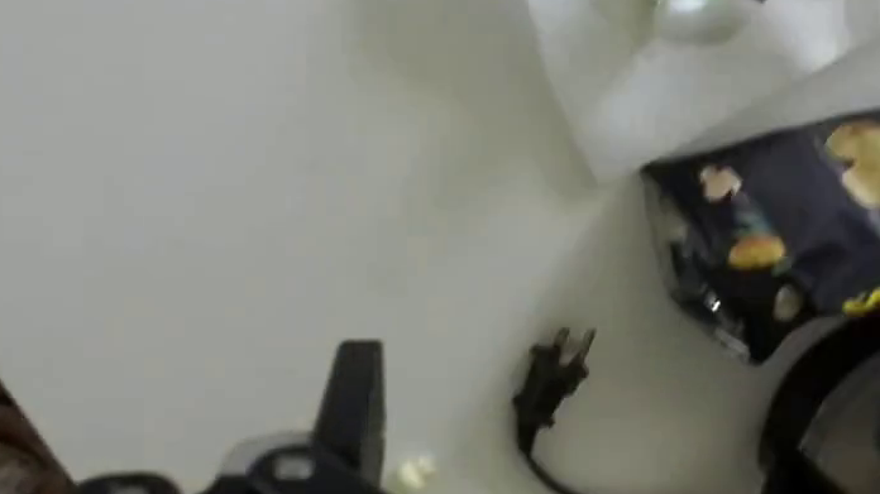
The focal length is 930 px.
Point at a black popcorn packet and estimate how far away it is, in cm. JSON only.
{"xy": [821, 220], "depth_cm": 43.2}
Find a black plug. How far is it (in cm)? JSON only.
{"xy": [556, 372], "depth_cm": 46.2}
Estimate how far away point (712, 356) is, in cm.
50.8
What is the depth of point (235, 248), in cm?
42.9
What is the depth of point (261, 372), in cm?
45.5
